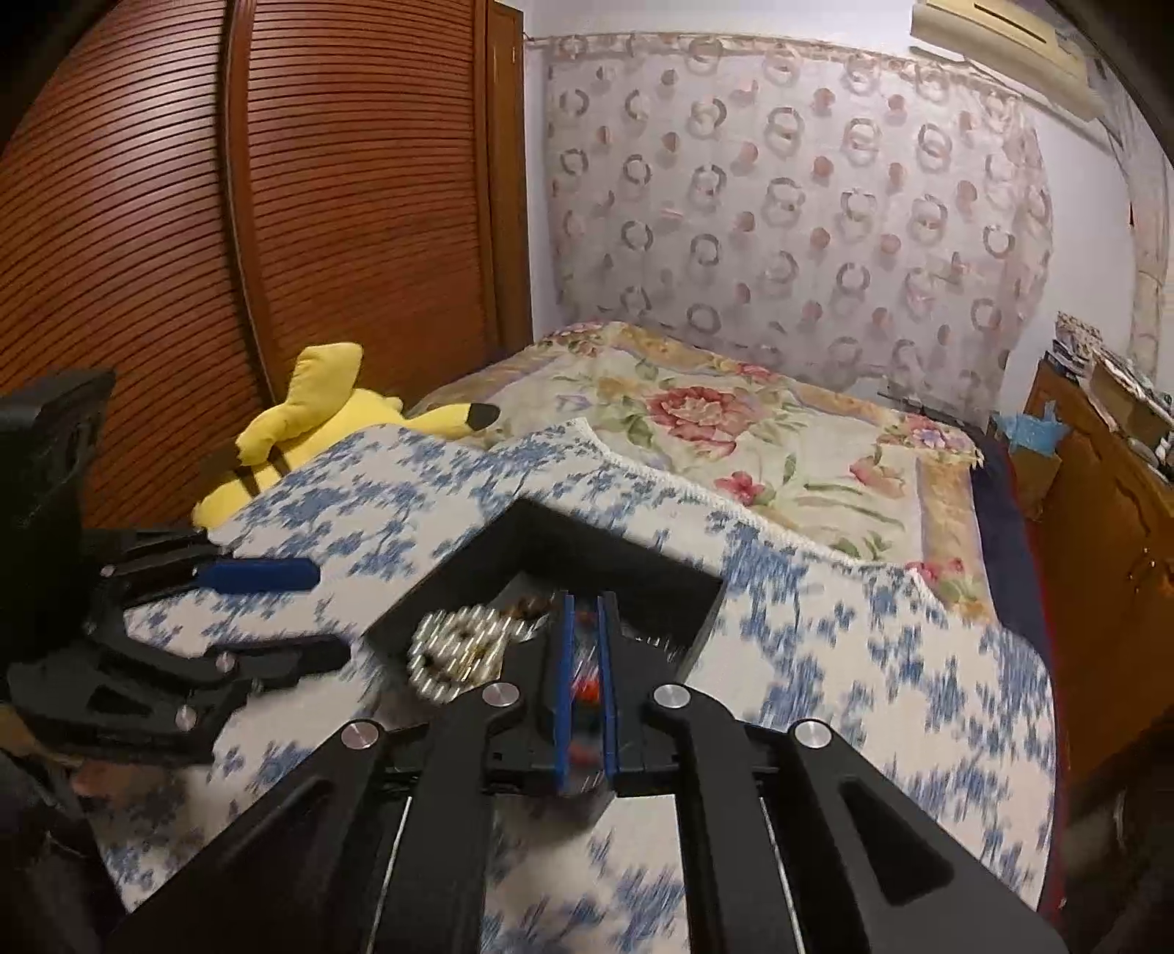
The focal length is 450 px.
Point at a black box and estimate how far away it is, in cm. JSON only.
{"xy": [532, 551], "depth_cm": 27.2}
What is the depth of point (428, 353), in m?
1.094
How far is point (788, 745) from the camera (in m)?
0.065
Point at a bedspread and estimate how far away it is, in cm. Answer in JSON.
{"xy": [943, 700], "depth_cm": 18.9}
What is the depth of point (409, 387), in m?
1.069
